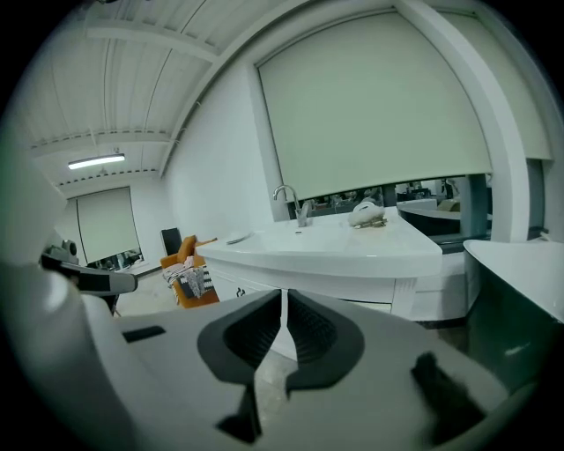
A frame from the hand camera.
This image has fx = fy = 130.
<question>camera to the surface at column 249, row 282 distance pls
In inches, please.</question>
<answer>21.0 inches</answer>
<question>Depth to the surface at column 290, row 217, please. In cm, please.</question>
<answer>119.3 centimetres</answer>
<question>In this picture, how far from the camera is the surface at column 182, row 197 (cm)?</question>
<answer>225.8 centimetres</answer>
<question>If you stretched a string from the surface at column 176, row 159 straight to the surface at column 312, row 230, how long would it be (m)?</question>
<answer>3.249 metres</answer>
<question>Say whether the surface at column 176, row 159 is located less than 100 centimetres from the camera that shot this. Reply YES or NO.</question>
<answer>NO</answer>
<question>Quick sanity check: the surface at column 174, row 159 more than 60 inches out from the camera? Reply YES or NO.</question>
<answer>YES</answer>
